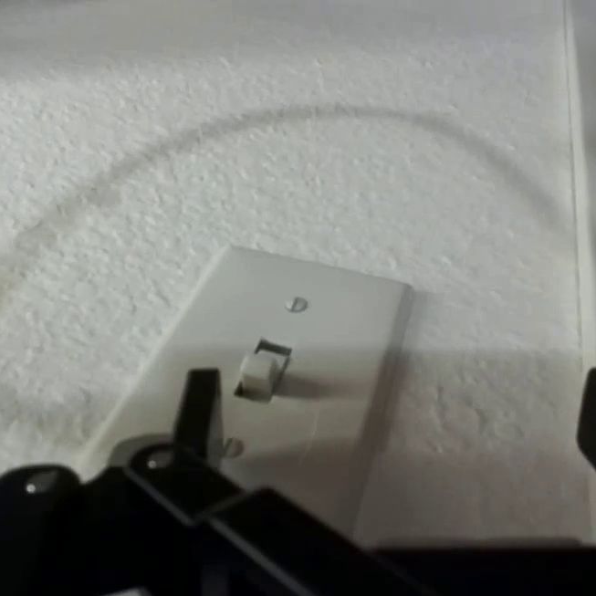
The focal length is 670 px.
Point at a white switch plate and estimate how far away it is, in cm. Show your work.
Location: (344, 314)
Opposite edges: (160, 346), (381, 410)
Size in pixels = sqrt((381 - 160)^2 + (410 - 346)^2) = 230 px
True size: about 6.7 cm
Distance from the camera = focal length * true size / size in pixels = 670 * 6.7 / 230 = 19.5 cm
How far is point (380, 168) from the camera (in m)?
0.300
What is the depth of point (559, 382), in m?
0.199
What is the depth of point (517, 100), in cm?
37.0
